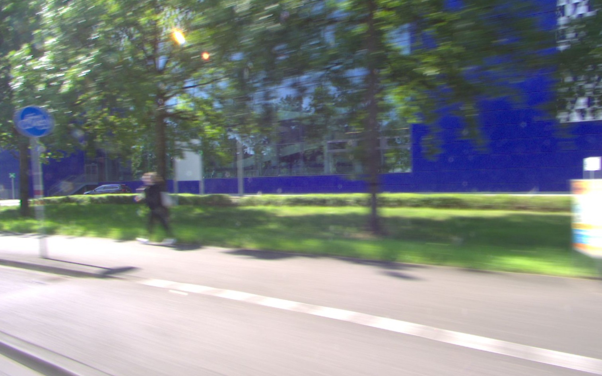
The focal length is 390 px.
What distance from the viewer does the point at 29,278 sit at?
22.4ft

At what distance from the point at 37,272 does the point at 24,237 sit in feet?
15.8

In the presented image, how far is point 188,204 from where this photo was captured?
24169 millimetres

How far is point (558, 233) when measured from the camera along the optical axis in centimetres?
1000

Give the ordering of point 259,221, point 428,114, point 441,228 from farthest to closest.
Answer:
1. point 259,221
2. point 428,114
3. point 441,228

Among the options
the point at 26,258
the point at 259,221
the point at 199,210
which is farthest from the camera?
the point at 199,210

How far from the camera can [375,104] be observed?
1011cm

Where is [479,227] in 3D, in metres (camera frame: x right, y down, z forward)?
(5.53, 1.16, 11.84)

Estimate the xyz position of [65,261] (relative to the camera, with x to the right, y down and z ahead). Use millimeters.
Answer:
(-4461, 1346, 7627)

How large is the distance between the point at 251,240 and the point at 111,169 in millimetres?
54559

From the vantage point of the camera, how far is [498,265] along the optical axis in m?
5.57

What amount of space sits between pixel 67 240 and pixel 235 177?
30324 millimetres

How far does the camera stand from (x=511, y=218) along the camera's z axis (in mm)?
13227

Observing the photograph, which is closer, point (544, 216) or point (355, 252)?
point (355, 252)

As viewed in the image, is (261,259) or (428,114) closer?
(261,259)

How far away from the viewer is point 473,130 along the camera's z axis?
10872 mm

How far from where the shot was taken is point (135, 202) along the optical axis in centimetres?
2656

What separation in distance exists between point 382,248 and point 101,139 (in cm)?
2119

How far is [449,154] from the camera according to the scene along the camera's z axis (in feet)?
97.6

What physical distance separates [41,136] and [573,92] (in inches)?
434

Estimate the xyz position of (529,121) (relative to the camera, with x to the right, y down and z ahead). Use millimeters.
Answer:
(16212, -4511, 26959)

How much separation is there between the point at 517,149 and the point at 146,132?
80.0ft

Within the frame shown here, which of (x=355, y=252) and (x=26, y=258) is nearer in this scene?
(x=355, y=252)
